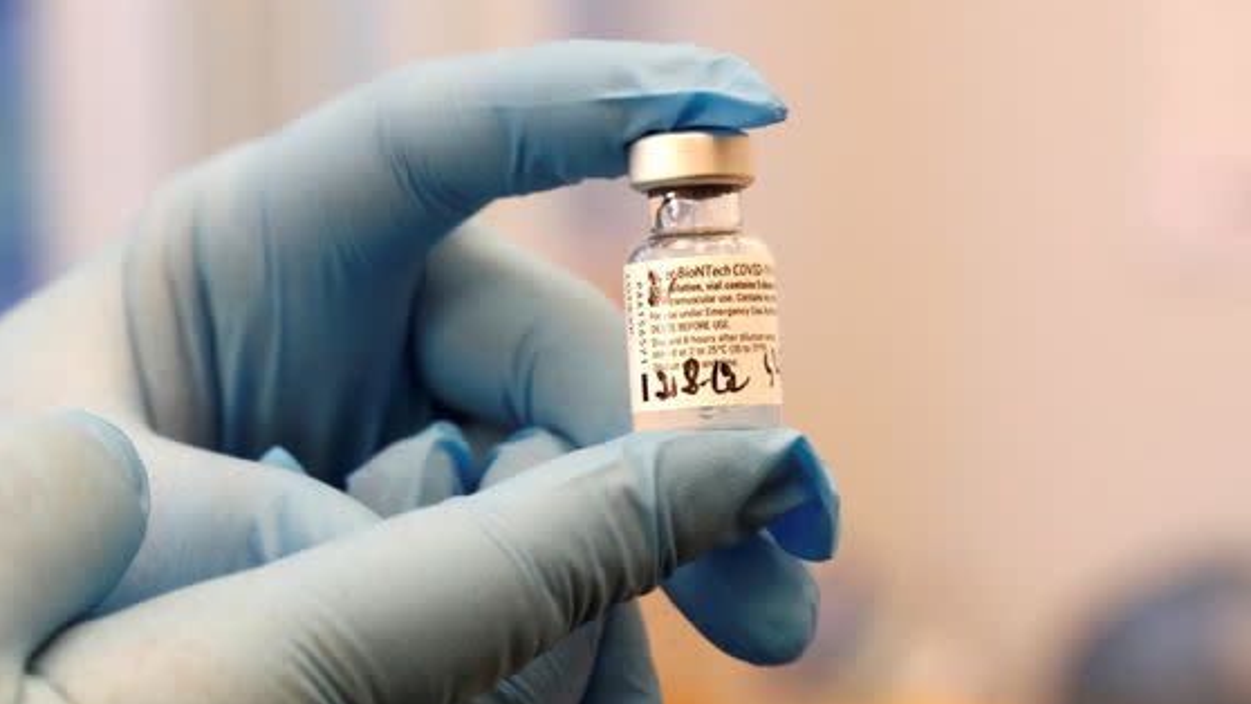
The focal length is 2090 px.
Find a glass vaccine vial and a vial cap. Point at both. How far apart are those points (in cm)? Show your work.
Glass vaccine vial: at (700, 290), depth ≈ 22.0 cm
Vial cap: at (691, 160), depth ≈ 22.5 cm
Difference in the image plane ≈ 1.4 cm
Depth difference = 22.5 - 22.0 = 0.5 cm
Straight-line distance = sqrt(difference in the image plane^2 + depth difference^2) = sqrt(1.4^2 + 0.5^2) = 1.5 cm
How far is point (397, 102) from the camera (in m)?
0.255
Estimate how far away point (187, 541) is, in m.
0.236
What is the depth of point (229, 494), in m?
0.238
